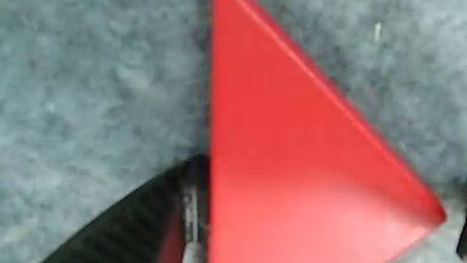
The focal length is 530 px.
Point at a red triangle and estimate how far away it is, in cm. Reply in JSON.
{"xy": [317, 205], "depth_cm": 10.8}
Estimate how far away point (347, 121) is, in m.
0.102
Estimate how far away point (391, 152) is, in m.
0.106
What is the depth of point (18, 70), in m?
0.110
